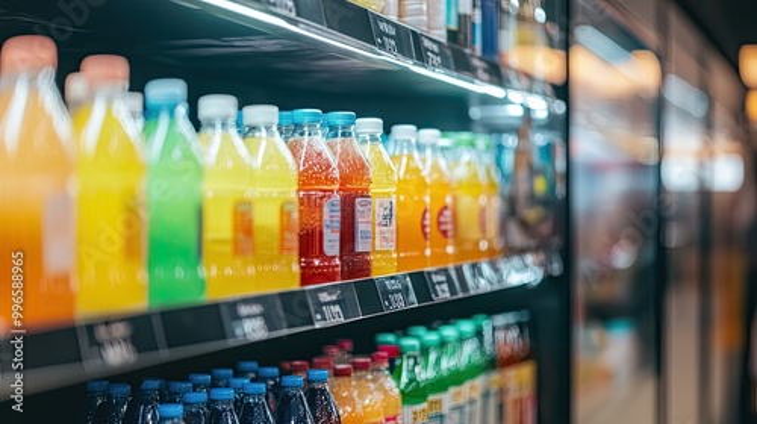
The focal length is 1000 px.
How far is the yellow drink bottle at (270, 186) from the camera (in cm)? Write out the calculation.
Edges: (265, 104), (282, 289)
True size ≈ 28.0 cm
Apparent size = sqrt((282 - 265)^2 + (289 - 104)^2) = 186 px
Distance from the camera = focal length * true size / apparent size = 1000 * 28.0 / 186 = 150.5 cm
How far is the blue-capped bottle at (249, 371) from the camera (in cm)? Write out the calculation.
Edges: (236, 368), (258, 368)
True size ≈ 3.9 cm
Apparent size = 258 - 236 = 22 px
Distance from the camera = focal length * true size / apparent size = 1000 * 3.9 / 22 = 177.3 cm
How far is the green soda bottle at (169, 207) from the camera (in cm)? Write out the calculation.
Edges: (171, 78), (176, 304)
True size ≈ 29.2 cm
Apparent size = sqrt((176 - 171)^2 + (304 - 78)^2) = 226 px
Distance from the camera = focal length * true size / apparent size = 1000 * 29.2 / 226 = 129.2 cm
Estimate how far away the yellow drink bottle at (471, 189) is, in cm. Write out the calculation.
Edges: (466, 132), (472, 261)
True size ≈ 30.4 cm
Apparent size = sqrt((472 - 466)^2 + (261 - 132)^2) = 129 px
Distance from the camera = focal length * true size / apparent size = 1000 * 30.4 / 129 = 235.7 cm
